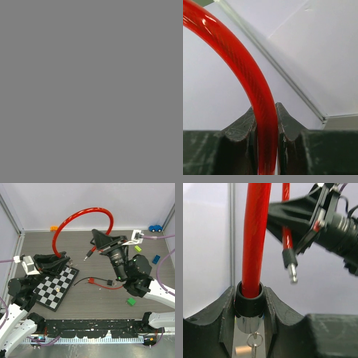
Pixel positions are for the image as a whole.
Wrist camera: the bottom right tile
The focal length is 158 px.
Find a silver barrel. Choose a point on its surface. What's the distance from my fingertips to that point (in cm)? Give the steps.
Where the fingertips would meet: pixel (248, 290), depth ≈ 14.9 cm
Silver barrel: pixel (249, 324), depth ≈ 12.0 cm
Forward = object depth - fingertip depth = 12.0 - 14.9 = -2.9 cm
Right of the fingertips ≈ 0.2 cm
Down from the fingertips ≈ 2.3 cm
Total distance = sqrt(forward^2 + right^2 + down^2) = sqrt((-2.9)^2 + 0.2^2 + 2.3^2) = 3.7 cm
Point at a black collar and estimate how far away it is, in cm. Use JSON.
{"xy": [249, 307], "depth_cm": 11.0}
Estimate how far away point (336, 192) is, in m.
0.24
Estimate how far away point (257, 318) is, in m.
0.12
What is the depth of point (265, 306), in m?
0.11
